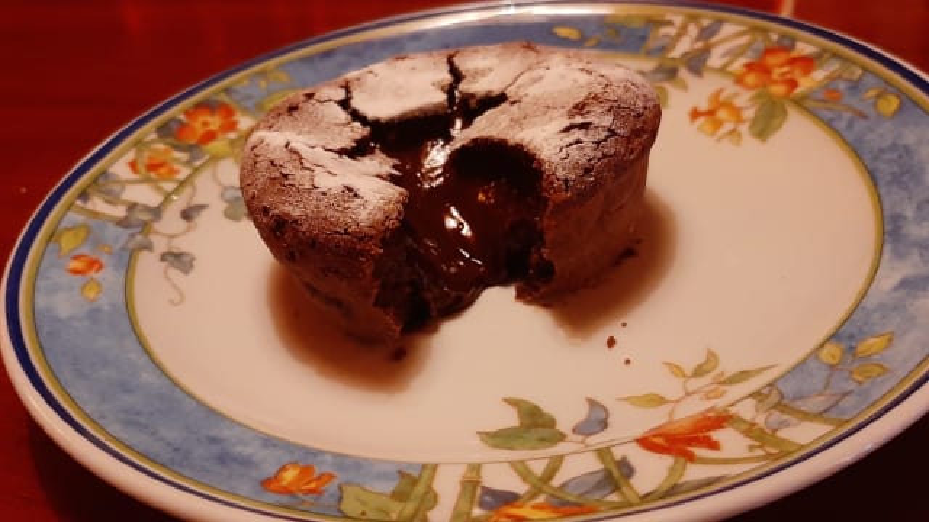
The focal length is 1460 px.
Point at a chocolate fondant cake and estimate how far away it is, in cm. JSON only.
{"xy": [450, 180], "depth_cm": 28.4}
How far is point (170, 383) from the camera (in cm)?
26.1
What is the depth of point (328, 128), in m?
0.287
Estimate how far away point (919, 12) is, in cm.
35.3
